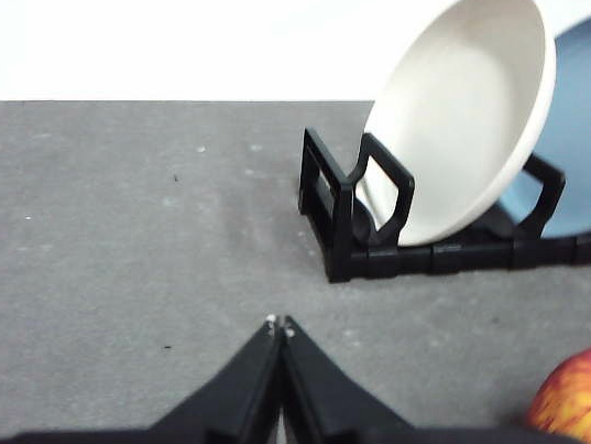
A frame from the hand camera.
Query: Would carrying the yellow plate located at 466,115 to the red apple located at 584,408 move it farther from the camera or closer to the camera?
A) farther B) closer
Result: B
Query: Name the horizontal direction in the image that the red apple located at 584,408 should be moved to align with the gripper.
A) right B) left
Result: B
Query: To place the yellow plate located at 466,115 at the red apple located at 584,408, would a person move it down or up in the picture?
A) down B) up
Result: A
